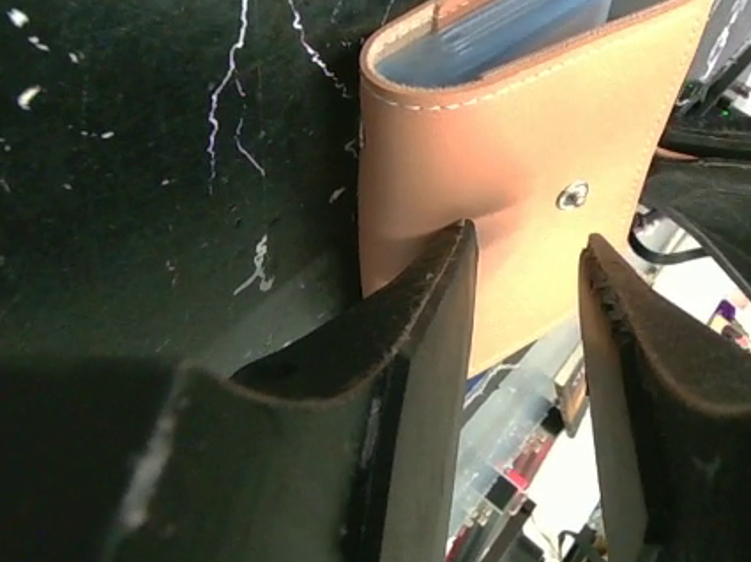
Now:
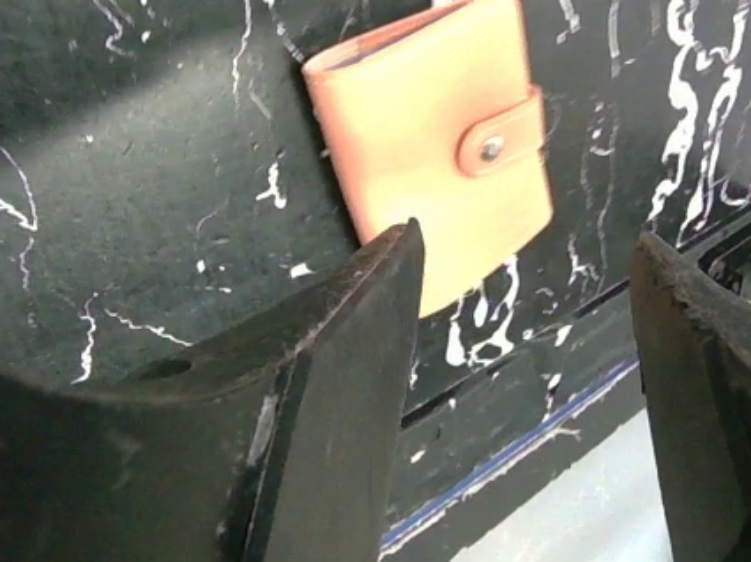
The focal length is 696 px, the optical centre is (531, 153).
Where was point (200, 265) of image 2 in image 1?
hidden
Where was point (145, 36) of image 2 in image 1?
[31, 95]
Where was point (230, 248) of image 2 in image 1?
hidden
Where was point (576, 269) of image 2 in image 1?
hidden
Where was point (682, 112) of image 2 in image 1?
hidden
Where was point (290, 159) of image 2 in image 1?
[289, 220]
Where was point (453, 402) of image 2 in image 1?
hidden
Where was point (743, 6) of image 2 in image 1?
out of view
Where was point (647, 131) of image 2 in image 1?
hidden
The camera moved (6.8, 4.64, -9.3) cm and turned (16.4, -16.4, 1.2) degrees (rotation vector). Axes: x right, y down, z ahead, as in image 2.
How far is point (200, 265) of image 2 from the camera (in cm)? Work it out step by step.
Match in image 1: hidden, so can't triangulate
Depth ~ 20.8 cm
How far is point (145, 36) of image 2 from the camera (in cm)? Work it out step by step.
Match in image 1: (31, 95)
Lens distortion: too large to triangulate
Depth ~ 17.4 cm
